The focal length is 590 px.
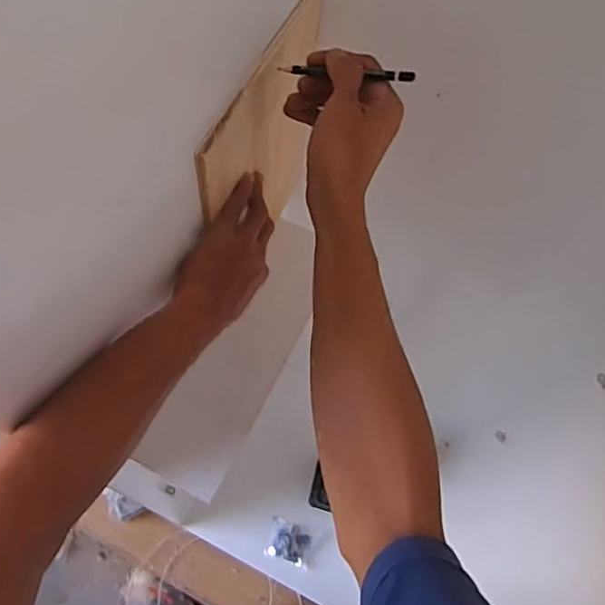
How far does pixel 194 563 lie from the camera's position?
129.1 cm

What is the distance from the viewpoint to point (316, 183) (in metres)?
0.460

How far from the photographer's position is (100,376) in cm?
39.6

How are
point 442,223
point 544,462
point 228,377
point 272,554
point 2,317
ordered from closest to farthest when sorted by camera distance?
point 2,317
point 228,377
point 544,462
point 442,223
point 272,554

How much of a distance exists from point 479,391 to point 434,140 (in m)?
0.412

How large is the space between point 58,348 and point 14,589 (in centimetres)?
24.0

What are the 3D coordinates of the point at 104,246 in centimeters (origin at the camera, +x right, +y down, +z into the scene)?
(-17.5, -4.9, 50.7)

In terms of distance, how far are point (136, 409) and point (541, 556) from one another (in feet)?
2.234

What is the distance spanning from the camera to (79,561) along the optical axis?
4.340 ft

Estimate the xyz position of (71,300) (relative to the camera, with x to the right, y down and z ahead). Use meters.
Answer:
(-0.205, -0.002, 0.503)

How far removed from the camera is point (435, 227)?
3.278ft

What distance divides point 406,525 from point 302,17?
0.430 m

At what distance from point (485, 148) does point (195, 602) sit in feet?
3.621

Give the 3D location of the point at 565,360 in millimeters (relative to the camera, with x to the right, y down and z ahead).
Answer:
(367, 83, 854)

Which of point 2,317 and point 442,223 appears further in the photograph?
point 442,223

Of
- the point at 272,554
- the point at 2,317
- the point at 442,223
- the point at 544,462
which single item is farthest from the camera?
the point at 272,554

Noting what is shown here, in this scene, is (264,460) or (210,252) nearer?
(210,252)

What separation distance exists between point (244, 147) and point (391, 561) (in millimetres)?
362

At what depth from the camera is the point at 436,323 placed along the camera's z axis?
1.041 m

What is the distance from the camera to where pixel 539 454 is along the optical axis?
88.6 cm

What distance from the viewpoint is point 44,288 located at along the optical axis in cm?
49.6

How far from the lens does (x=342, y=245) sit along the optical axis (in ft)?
1.479

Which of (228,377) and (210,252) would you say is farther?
(228,377)
